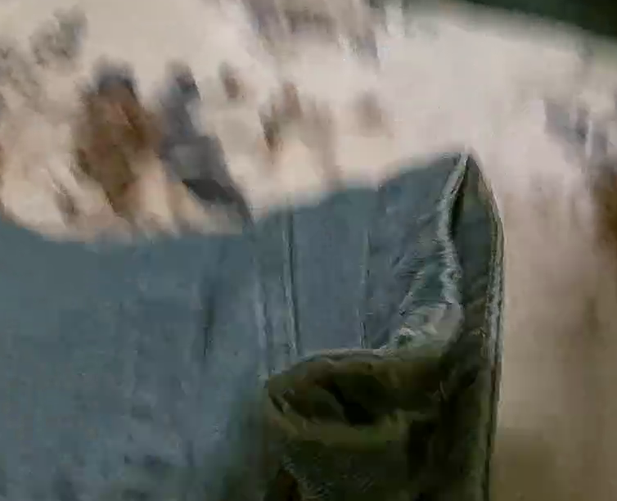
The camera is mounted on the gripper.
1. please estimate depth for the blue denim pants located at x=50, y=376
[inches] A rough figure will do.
Somewhere near 8 in.
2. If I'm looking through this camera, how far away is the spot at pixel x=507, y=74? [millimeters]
Roughly 400 mm.
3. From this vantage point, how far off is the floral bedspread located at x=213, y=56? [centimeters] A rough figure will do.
Looks like 38 cm.
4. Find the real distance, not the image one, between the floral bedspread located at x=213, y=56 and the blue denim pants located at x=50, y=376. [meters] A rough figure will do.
Roughly 0.29 m in a straight line.
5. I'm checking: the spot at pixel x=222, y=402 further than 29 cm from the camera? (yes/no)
No
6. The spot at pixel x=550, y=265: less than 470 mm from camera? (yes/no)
Yes
